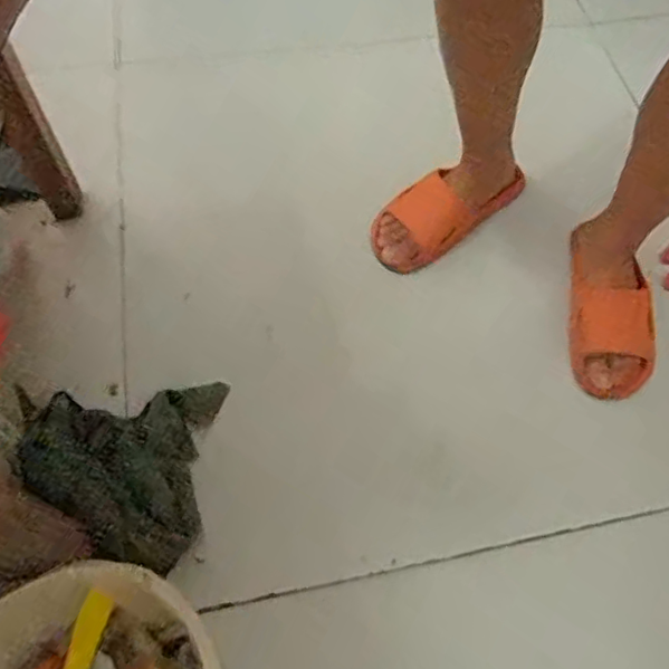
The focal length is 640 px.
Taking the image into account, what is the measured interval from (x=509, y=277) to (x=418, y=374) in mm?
215

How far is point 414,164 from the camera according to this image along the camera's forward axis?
0.96 m

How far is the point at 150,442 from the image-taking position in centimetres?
69.6

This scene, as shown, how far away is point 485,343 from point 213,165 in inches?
18.54

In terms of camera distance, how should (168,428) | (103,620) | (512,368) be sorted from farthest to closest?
(512,368), (168,428), (103,620)

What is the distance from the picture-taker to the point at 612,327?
30.05 inches

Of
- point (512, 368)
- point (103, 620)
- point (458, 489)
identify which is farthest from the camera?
point (512, 368)

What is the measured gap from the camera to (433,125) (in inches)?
37.37

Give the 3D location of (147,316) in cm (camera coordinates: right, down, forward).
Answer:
(-23.5, -2.4, 82.8)

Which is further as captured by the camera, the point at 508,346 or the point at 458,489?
the point at 508,346

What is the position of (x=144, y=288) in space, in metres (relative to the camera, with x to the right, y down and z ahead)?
(-0.246, -0.061, 0.848)

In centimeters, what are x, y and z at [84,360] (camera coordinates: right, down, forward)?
(-29.3, 2.8, 77.7)

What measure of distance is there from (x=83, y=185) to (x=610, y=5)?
1093mm

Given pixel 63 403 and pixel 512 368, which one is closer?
pixel 63 403

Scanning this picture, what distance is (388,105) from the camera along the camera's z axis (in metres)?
0.96

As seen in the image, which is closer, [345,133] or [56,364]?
[56,364]

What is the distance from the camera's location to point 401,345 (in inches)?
35.17

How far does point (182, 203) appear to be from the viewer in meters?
0.91

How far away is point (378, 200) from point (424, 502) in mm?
436

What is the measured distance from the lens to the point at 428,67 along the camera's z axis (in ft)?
3.09

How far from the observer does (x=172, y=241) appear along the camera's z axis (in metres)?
0.89

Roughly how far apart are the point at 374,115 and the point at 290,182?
0.17 metres

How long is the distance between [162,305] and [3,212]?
219mm
